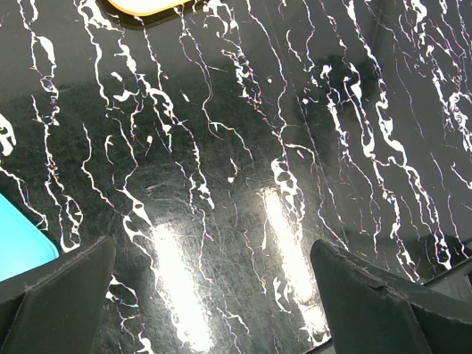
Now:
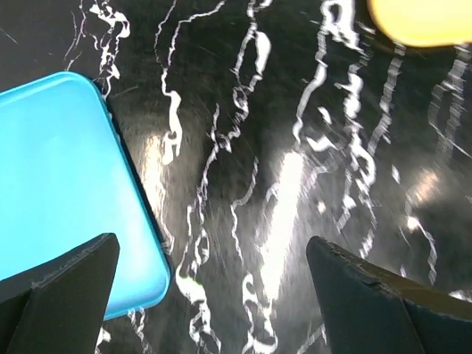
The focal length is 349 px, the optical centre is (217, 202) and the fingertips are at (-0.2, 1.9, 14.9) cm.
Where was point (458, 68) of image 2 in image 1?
[183, 23]
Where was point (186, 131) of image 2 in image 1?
[14, 123]
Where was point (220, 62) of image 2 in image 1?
[19, 65]
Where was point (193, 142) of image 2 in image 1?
[24, 129]
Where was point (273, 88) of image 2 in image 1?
[69, 70]
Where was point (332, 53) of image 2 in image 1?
[99, 36]
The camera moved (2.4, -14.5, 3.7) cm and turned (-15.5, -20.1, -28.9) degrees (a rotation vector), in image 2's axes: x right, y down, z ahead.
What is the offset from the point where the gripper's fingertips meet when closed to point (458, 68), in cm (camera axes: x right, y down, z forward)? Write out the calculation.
In image 1: (183, 23)
Lens distortion: small
Without the rotation = (183, 23) rotated by (15.5, 20.1, 28.9) degrees = (460, -96)
Shift in y = -96 - 68 = -164 px
Pixels from centre = -96 - 202 = -298 px
Depth = (focal length * move down - pixels from centre * move ahead) / shift = (349 * (-14.5) - (-298) * 3.7) / (-164) = (-5060.5 - (-1102.6)) / (-164) = -3957.9 / (-164) = 24.1 cm
Right of the camera ≈ 16.9 cm
Down from the camera ≈ -9.4 cm
From the fingertips = (right, down, depth) - fingertips = (16.9, -9.4, 24.1) - (-0.2, 1.9, 14.9) = (17.1, -11.3, 9.2) cm
Between the fingers? no
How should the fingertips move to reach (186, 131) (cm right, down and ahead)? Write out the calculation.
In image 1: (14, 123)
Lens distortion: small
Without the rotation = (14, 123) rotated by (15.5, 20.1, 28.9) degrees = (221, -31)
Shift in y = -31 - 131 = -162 px
Pixels from centre = -31 - 202 = -233 px
Depth = (focal length * move down - pixels from centre * move ahead) / shift = (349 * (-14.5) - (-233) * 3.7) / (-162) = (-5060.5 - (-862.1)) / (-162) = -4198.4 / (-162) = 25.9 cm
Right of the camera = (x - centre x) * depth / focal length = (186 - 217) * 25.9 / 349 = -2.3 cm
Down from the camera = (y - centre y) * depth / focal length = (131 - 202) * 25.9 / 349 = -5.3 cm
From the fingertips = (right, down, depth) - fingertips = (-2.3, -5.3, 25.9) - (-0.2, 1.9, 14.9) = (-2.1, -7.2, 11.0) cm
Between the fingers? no
